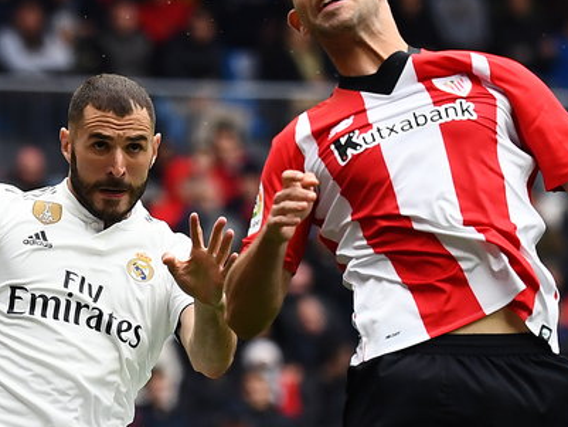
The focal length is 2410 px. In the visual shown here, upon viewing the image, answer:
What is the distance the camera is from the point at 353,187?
7144mm

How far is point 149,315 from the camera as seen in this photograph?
317 inches

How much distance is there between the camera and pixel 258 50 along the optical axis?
20.1 meters

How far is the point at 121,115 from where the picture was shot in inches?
307

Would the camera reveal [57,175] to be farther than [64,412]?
Yes

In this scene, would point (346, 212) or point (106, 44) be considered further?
point (106, 44)

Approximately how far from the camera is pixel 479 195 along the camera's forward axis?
278 inches

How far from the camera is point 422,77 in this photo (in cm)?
722

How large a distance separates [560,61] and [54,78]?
459cm

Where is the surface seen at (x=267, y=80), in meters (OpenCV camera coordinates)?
(-0.14, -1.08, 19.70)

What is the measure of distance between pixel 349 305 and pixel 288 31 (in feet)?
10.7

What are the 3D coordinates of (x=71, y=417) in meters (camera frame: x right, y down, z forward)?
(-0.69, 0.67, 7.89)

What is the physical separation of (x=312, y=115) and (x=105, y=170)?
3.11 ft

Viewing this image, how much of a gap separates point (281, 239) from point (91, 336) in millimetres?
1291

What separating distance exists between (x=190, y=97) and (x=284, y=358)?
2.26 metres

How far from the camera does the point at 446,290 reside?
7.02 metres

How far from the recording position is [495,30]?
2104 centimetres

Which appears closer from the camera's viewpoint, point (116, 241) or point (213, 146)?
point (116, 241)

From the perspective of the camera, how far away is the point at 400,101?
7.20 m

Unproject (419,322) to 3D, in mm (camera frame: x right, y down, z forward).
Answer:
(395, 317, 6998)

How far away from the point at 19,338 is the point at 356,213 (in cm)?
137
